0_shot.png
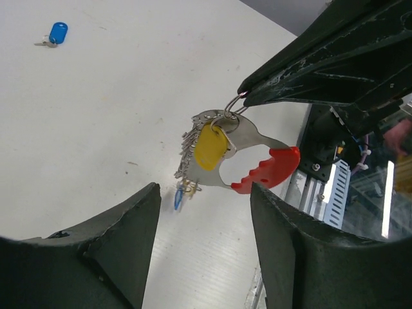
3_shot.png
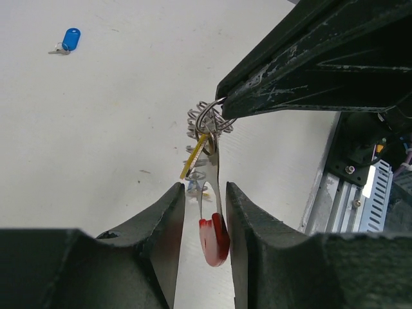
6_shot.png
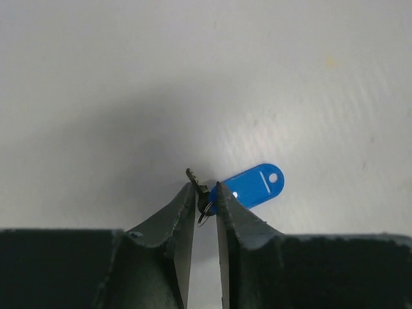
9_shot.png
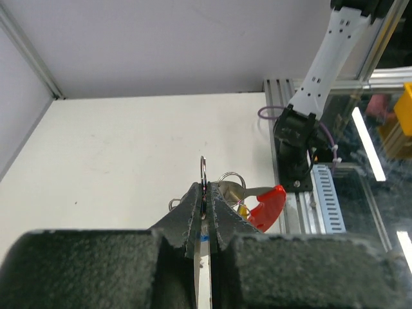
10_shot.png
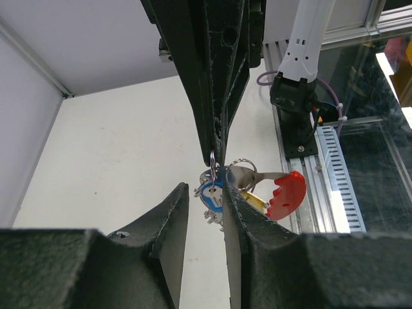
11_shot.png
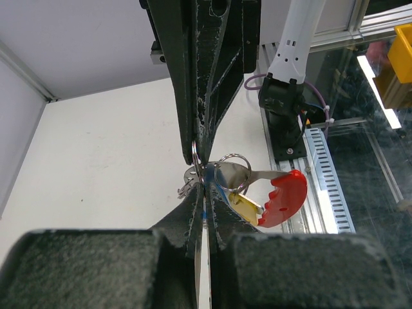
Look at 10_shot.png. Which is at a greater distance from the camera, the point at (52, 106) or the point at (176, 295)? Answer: point at (52, 106)
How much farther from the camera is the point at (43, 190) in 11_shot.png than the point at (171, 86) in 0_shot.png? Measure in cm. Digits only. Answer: 22.3
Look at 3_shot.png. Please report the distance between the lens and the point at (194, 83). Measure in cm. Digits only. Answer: 42.4
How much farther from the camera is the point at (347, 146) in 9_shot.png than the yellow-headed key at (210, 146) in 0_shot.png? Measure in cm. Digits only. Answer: 44.6
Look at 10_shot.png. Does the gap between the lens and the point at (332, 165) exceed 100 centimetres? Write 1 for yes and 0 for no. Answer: 0
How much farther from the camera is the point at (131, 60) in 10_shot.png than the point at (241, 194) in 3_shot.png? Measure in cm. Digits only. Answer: 68.3
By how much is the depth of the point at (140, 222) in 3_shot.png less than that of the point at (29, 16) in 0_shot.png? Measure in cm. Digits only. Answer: 32.9
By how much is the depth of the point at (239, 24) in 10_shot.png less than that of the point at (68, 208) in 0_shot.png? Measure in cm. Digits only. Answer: 19.4
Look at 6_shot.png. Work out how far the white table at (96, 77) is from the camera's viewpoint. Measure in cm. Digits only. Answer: 14.8
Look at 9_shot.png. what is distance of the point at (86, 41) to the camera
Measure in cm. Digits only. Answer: 73.1
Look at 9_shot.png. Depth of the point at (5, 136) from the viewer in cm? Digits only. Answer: 70.3
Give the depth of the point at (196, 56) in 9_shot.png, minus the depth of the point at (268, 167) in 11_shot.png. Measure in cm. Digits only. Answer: 18.7
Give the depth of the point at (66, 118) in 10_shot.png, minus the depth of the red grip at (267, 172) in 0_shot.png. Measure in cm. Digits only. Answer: 64.6
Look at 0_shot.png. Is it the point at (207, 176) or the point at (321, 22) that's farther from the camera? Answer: point at (207, 176)
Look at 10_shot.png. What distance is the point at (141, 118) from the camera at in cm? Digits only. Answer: 73.8
